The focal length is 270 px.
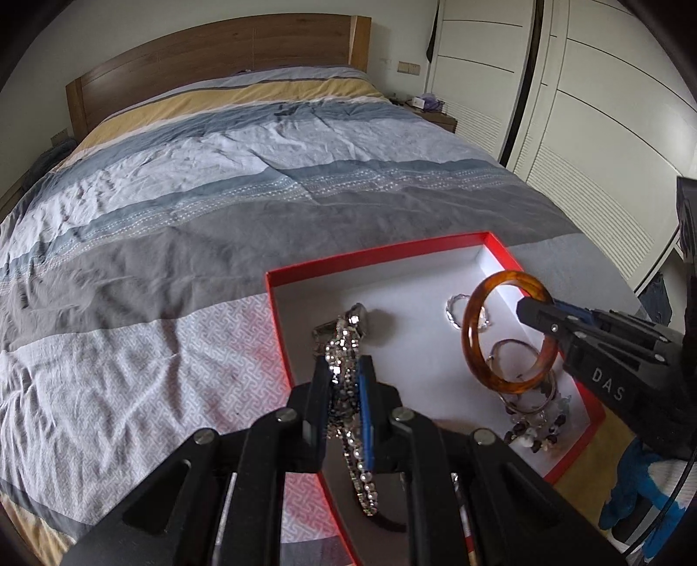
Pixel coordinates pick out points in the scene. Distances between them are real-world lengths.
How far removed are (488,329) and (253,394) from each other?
0.189 metres

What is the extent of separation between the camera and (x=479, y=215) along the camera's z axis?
0.319 meters

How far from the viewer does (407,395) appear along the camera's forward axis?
0.167m

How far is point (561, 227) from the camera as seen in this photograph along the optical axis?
0.338 meters

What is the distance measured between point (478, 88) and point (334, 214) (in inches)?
58.80

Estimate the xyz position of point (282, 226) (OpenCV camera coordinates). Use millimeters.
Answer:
(-66, -71, 273)

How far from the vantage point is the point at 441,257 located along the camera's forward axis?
0.224 metres

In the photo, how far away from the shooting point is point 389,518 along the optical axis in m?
0.113

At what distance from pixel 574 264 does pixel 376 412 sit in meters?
0.383

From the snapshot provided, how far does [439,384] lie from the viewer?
172 mm

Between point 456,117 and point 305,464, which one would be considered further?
point 456,117

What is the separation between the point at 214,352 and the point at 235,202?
0.686 feet

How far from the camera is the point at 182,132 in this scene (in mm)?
563

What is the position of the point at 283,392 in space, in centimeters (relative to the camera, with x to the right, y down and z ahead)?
(-4.0, 6.4, 16.2)

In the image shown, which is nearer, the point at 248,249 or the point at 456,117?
the point at 248,249

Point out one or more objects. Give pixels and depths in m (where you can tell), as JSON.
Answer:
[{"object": "red box", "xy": [375, 257], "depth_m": 0.200}, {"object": "silver chain", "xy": [349, 348]}]

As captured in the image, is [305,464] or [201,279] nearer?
[305,464]

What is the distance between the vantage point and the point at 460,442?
63 millimetres
